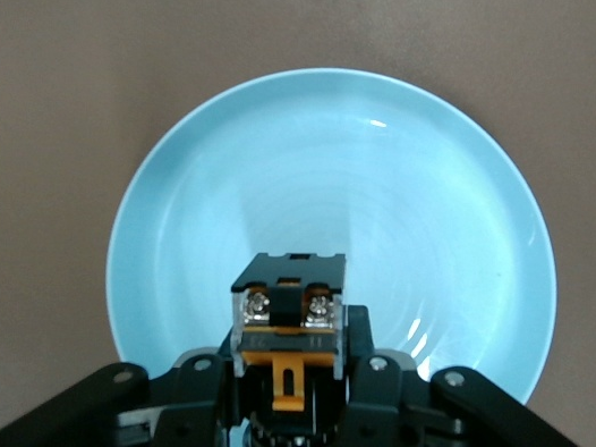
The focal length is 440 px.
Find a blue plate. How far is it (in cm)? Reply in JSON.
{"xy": [325, 162], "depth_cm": 18.8}
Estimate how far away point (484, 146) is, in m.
0.17
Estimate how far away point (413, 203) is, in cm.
18.7
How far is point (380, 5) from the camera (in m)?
0.18
